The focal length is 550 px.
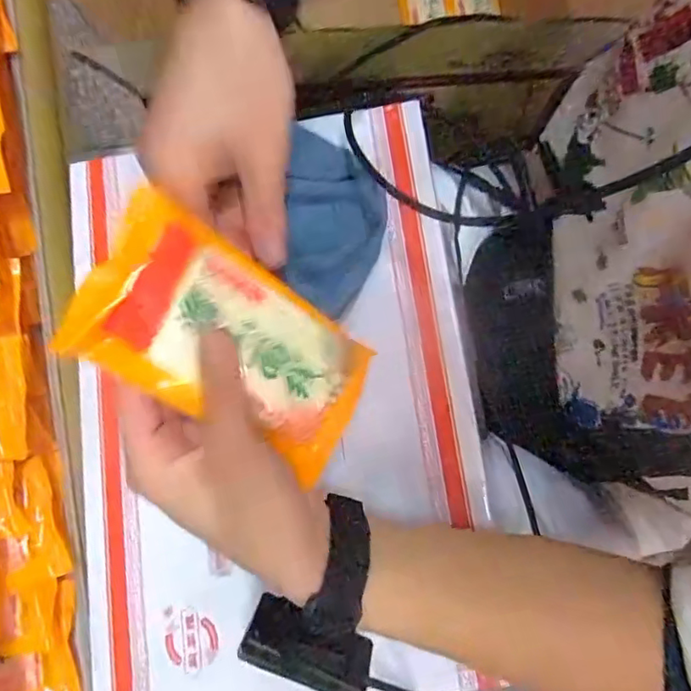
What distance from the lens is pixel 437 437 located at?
1.208ft

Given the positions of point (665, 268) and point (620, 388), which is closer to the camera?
point (665, 268)

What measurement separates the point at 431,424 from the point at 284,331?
0.142 m

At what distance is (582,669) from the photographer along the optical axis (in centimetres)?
26.6

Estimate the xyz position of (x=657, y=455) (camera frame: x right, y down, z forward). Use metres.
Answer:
(0.174, 0.061, 0.303)

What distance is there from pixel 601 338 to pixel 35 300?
0.427 m

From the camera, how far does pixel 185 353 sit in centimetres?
25.9

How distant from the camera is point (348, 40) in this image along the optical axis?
0.385 meters

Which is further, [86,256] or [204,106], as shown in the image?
[86,256]

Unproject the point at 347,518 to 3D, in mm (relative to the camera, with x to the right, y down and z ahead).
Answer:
(1, 98, 310)

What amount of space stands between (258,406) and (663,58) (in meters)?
0.270

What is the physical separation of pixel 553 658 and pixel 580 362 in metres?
0.178

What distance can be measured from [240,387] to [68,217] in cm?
27.7

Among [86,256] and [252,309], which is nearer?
[252,309]

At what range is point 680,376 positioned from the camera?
0.303 metres

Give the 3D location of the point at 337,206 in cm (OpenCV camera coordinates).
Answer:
(-0.5, -9.8, 38.8)

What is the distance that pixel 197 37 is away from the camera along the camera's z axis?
26.5 centimetres

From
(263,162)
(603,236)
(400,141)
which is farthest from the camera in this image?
(400,141)

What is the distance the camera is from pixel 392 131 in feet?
1.374

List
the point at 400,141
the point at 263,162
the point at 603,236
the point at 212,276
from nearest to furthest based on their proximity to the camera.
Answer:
1. the point at 212,276
2. the point at 263,162
3. the point at 603,236
4. the point at 400,141

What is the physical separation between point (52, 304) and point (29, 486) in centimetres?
14.6

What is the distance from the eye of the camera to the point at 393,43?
0.389m

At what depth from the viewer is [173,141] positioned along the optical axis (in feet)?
0.931
